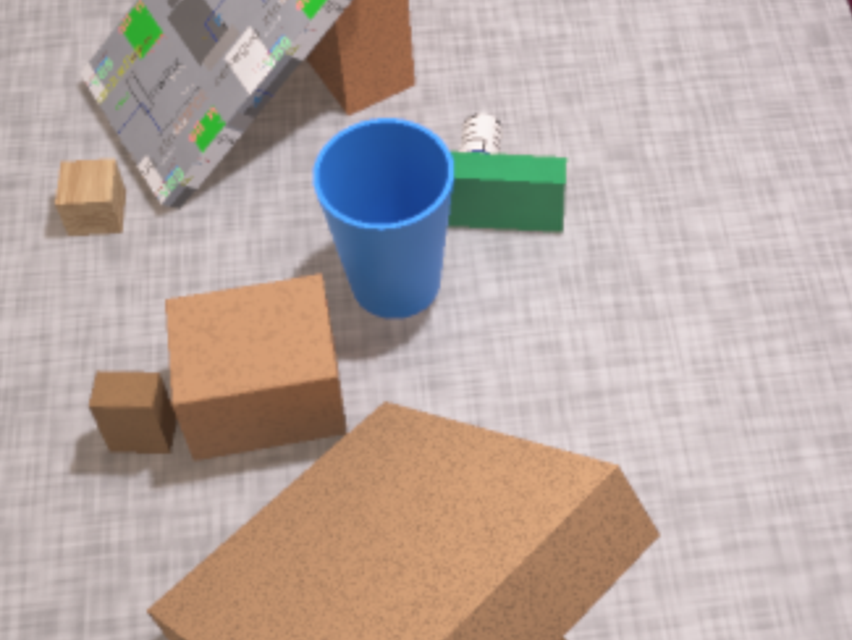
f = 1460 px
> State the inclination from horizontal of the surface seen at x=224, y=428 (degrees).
90
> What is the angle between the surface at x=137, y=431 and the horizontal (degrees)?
90
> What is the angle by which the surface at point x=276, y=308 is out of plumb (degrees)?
90
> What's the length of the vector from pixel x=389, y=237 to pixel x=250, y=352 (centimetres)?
9.7
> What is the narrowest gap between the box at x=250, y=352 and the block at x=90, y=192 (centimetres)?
10.5
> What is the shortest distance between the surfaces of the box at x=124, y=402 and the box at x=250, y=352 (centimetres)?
0.7
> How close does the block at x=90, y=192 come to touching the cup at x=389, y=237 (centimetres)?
14.5
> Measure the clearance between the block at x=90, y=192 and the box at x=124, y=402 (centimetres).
13.2
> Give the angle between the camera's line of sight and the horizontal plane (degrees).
57
